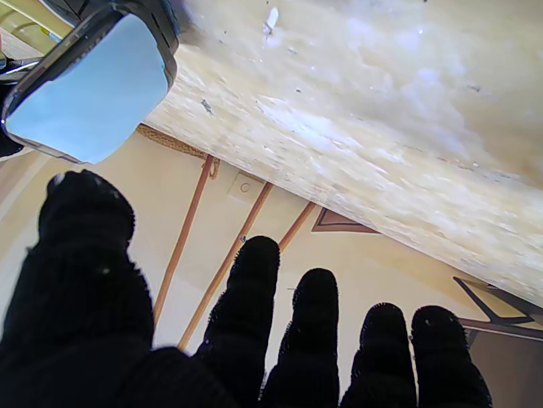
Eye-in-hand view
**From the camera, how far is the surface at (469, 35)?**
Approximately 97 mm.

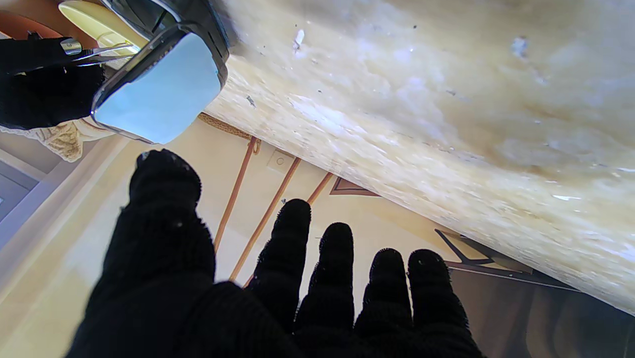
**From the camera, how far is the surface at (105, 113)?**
Approximately 119 mm.

